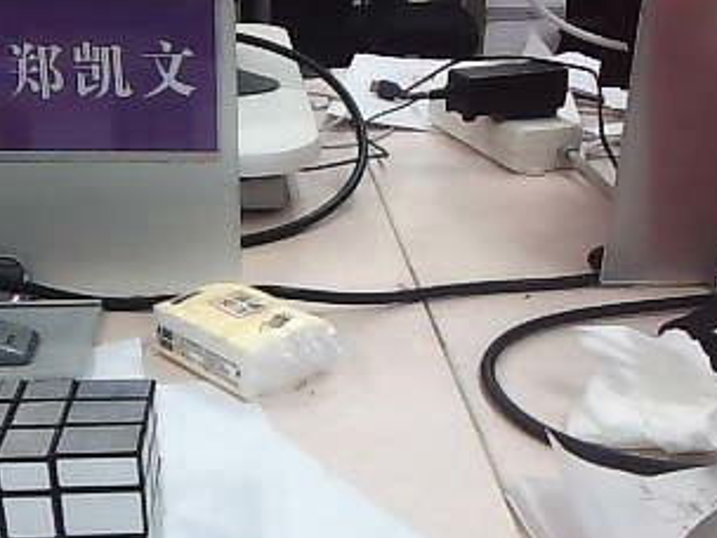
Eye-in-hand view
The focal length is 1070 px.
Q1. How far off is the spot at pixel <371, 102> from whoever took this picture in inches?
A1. 40.8

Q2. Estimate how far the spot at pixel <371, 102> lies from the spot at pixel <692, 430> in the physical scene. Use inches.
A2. 24.9

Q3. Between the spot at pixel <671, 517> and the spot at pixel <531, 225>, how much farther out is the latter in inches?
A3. 12.6

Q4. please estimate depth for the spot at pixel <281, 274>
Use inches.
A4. 25.3

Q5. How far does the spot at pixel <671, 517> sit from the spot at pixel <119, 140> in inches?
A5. 13.0

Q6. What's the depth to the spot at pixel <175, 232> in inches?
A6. 23.2

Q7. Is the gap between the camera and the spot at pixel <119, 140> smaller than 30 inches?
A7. Yes

